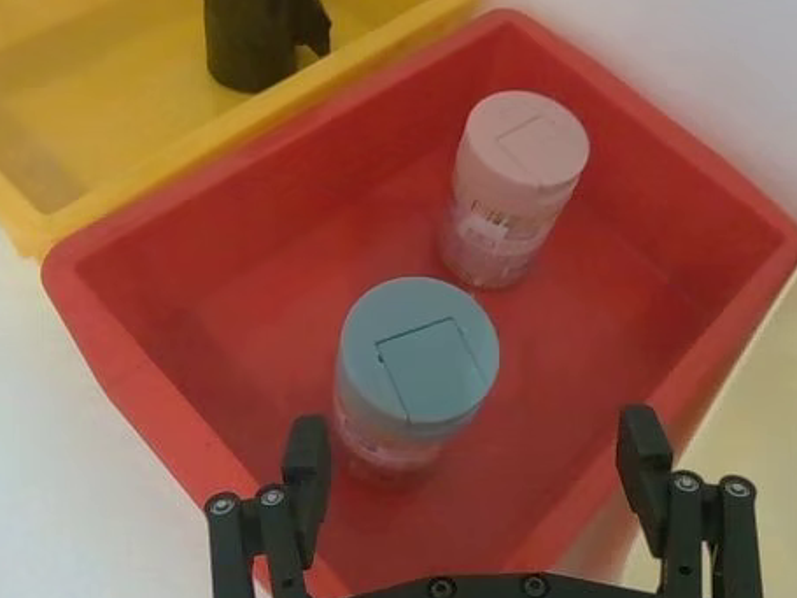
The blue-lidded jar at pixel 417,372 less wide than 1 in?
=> No.
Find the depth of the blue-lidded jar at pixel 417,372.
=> 20.4 cm.
